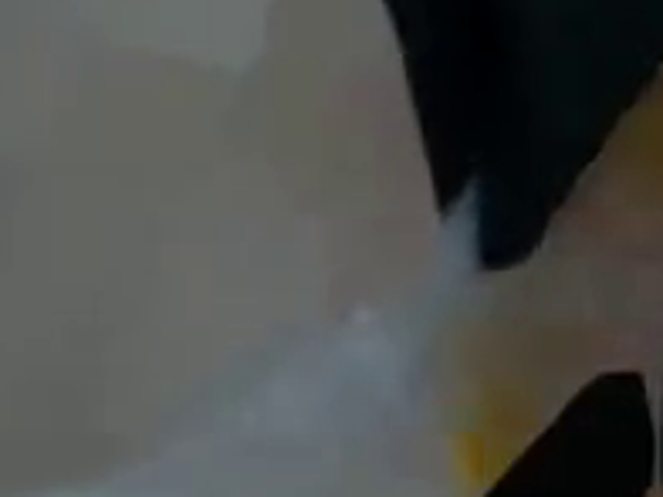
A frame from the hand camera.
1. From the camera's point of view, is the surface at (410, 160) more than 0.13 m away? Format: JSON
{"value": true}
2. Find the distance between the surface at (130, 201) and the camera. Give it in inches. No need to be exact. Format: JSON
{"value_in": 12}
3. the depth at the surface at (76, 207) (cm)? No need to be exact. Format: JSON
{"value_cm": 30}
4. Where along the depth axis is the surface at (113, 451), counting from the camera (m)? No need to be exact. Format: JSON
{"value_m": 0.28}
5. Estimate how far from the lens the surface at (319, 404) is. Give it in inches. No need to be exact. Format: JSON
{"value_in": 11}
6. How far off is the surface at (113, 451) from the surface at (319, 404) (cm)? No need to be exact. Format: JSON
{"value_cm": 5}
